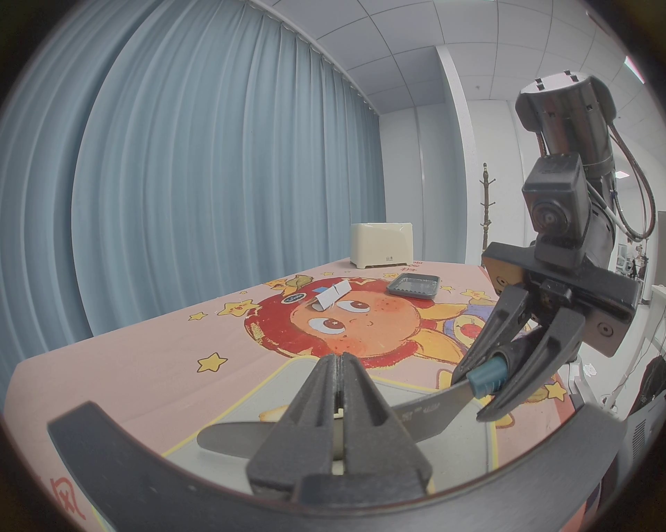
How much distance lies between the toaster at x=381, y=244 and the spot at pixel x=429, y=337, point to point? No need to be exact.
My estimate is 0.44 m.

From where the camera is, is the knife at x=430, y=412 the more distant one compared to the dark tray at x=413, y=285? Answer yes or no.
no

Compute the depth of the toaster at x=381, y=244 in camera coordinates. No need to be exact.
Somewhere near 0.62 m.

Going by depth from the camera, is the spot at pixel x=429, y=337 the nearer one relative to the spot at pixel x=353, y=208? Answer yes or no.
yes

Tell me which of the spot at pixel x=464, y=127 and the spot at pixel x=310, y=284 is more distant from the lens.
I think the spot at pixel x=464, y=127.

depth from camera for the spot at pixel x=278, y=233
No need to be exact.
Around 1.11 m.

